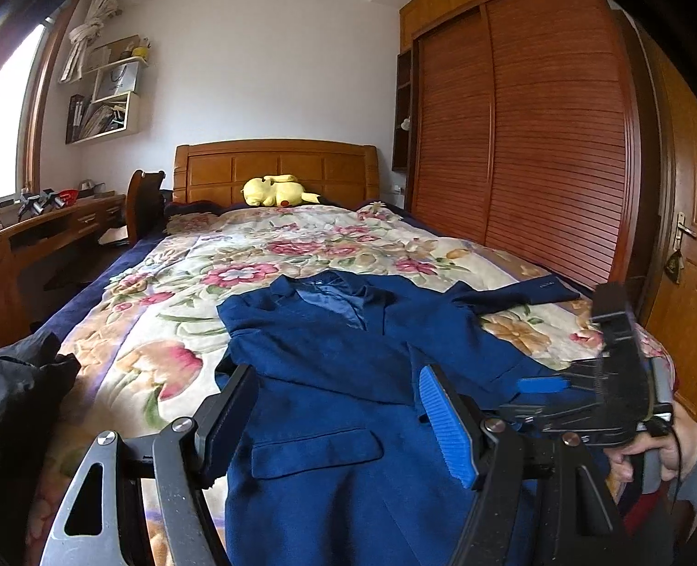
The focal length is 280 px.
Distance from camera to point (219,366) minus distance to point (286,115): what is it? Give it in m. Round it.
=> about -1.4 m
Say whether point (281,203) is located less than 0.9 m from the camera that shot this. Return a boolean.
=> false
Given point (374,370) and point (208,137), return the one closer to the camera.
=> point (374,370)
